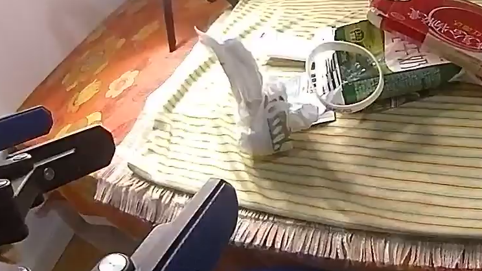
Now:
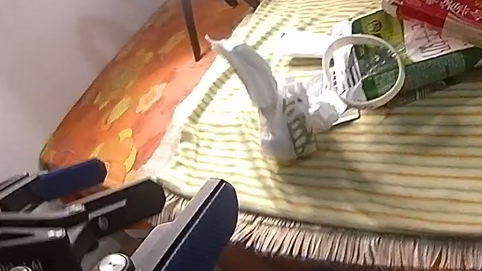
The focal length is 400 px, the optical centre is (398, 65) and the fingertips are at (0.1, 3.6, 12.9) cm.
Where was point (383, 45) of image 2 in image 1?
[365, 53]
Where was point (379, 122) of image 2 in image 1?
[354, 126]
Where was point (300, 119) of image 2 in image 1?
[281, 117]
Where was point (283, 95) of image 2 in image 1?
[266, 92]
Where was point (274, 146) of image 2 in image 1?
[253, 141]
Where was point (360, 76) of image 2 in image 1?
[341, 81]
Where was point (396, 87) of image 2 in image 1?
[374, 94]
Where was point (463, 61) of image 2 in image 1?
[439, 76]
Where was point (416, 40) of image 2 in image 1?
[395, 52]
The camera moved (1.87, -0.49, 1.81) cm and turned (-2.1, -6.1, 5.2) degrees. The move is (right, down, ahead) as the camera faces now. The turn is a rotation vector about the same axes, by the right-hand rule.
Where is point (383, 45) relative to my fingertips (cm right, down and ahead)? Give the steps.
Match in image 1: (365, 53)
Lens distortion: small
With the camera's turn undone = (365, 53) rotated by (2.1, 6.1, -5.2) degrees = (406, 39)
Parallax in x = 406 - 383 = 23 px
Pixels from centre = 406 - 398 = 8 px
Depth = (focal length * move right - pixels from centre * move ahead) / parallax = (400 * 1.87 - 8 * 1.81) / 23 = (748 - 14.48) / 23 = 733.52 / 23 = 31.9 cm
Right of the camera = (x - centre x) * depth / focal length = (383 - 398) * 31.9 / 400 = -1.2 cm
Down from the camera = (y - centre y) * depth / focal length = (45 - 65) * 31.9 / 400 = -1.6 cm
Offset = (right, down, depth) - fingertips = (-1.2, -1.6, 31.9) - (0.1, 3.6, 12.9) = (-1.3, -5.2, 19.0) cm
Between the fingers? no
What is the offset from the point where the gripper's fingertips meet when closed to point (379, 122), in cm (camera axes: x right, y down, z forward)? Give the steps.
Match in image 1: (354, 126)
Lens distortion: small
With the camera's turn undone = (354, 126) rotated by (2.1, 6.1, -5.2) degrees = (402, 113)
Parallax in x = 402 - 379 = 23 px
Pixels from centre = 402 - 398 = 4 px
Depth = (focal length * move right - pixels from centre * move ahead) / parallax = (400 * 1.87 - 4 * 1.81) / 23 = (748 - 7.24) / 23 = 740.76 / 23 = 32.2 cm
Right of the camera = (x - centre x) * depth / focal length = (379 - 398) * 32.2 / 400 = -1.5 cm
Down from the camera = (y - centre y) * depth / focal length = (122 - 65) * 32.2 / 400 = 4.6 cm
Offset = (right, down, depth) - fingertips = (-1.5, 4.6, 32.2) - (0.1, 3.6, 12.9) = (-1.6, 1.0, 19.3) cm
Between the fingers? no
